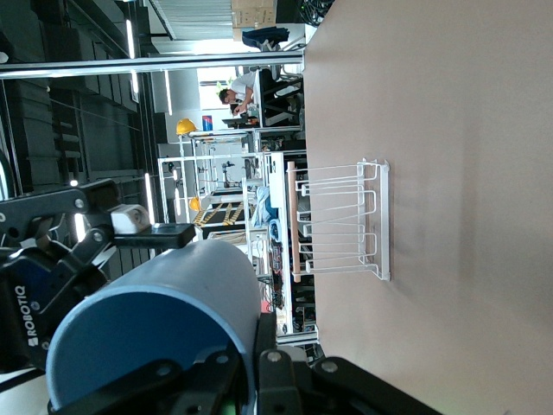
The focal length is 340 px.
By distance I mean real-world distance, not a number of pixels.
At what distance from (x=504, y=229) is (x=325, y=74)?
33.01 inches

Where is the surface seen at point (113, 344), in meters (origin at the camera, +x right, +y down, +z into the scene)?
(-0.077, 0.064, 0.155)

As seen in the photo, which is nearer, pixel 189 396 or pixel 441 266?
pixel 189 396

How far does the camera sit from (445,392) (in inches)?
20.00

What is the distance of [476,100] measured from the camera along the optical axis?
0.39 metres

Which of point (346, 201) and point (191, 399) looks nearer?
point (191, 399)

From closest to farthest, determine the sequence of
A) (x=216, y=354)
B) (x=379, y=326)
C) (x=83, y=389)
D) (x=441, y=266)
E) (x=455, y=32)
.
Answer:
1. (x=216, y=354)
2. (x=83, y=389)
3. (x=455, y=32)
4. (x=441, y=266)
5. (x=379, y=326)

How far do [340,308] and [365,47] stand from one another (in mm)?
790

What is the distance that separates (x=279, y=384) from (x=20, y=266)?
0.22 m

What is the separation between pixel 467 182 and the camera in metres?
0.42

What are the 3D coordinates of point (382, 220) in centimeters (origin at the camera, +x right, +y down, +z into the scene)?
(21.1, 2.3, 67.9)

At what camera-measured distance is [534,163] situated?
1.044 feet

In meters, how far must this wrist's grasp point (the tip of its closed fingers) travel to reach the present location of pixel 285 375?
0.06

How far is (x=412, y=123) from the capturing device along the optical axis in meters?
0.54

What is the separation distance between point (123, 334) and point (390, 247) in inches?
23.37

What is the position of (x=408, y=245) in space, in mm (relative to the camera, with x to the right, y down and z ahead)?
(231, 65, 594)

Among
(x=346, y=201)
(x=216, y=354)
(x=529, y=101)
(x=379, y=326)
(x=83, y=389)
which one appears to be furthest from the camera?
(x=346, y=201)

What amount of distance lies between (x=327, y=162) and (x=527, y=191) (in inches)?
32.18

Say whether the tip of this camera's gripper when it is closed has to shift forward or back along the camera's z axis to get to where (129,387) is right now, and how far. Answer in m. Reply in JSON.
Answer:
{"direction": "back", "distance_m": 0.063}

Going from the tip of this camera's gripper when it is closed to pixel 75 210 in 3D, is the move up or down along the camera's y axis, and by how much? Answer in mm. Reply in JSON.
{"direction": "up", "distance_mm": 59}

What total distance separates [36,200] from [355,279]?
0.82 m

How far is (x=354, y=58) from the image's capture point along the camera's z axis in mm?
776

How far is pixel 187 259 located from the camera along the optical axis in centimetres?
15.0

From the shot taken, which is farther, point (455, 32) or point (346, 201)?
point (346, 201)

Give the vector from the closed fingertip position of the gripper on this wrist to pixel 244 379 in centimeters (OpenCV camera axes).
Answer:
(-0.2, 0.5, -3.8)

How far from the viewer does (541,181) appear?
312 mm

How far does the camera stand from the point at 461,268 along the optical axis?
445 millimetres
